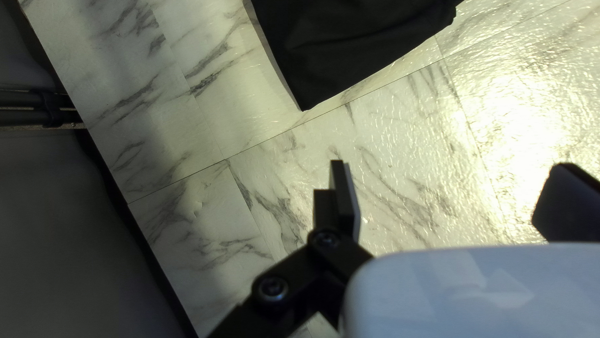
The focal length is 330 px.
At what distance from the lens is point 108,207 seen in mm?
480

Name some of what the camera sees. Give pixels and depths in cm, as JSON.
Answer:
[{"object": "t-shirt", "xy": [350, 44], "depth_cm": 39.8}]

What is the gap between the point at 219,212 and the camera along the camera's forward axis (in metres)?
0.47

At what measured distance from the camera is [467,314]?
2.65 inches

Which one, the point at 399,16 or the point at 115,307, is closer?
the point at 399,16

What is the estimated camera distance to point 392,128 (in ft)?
1.44

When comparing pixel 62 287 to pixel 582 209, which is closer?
pixel 582 209

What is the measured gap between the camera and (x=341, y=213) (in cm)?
11.3

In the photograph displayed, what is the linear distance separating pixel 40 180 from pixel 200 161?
182 millimetres

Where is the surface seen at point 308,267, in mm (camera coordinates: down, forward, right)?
(27, 104, 2)

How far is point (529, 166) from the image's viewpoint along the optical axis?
43.5 cm

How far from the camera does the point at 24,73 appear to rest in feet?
1.42

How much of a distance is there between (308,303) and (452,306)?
0.05 metres

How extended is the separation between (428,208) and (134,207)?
40.0 cm

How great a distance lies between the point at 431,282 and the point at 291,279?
0.04 meters

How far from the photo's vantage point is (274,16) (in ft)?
1.33

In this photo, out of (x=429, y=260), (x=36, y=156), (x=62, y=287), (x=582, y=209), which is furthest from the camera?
(x=36, y=156)

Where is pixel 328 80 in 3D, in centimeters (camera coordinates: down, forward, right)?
(-11.8, 41.4, 3.2)
